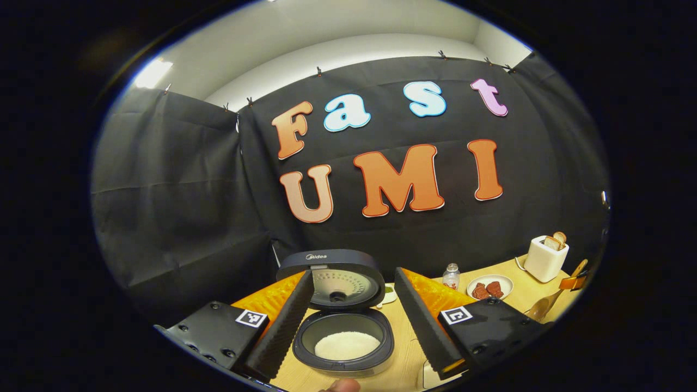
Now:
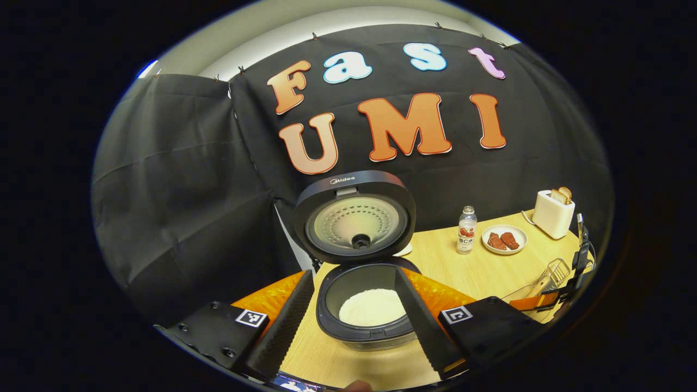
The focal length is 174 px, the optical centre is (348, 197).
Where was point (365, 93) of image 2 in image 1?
[362, 145]
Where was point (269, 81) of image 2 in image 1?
[273, 121]
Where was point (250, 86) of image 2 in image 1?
[257, 123]
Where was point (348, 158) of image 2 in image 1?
[343, 210]
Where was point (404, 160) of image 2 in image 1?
[396, 216]
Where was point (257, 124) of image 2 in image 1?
[261, 164]
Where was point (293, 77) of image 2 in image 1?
[295, 120]
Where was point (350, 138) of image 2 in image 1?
[346, 191]
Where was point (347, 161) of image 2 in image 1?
[341, 214]
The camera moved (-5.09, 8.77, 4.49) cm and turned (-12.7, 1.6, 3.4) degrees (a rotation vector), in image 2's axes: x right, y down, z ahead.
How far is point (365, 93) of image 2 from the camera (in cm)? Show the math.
Match in image 1: (362, 145)
Lens distortion: too large to triangulate
Depth by eye ≈ 63.1 cm
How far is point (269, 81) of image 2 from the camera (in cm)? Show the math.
Match in image 1: (273, 121)
Lens distortion: too large to triangulate
Depth by eye ≈ 71.9 cm
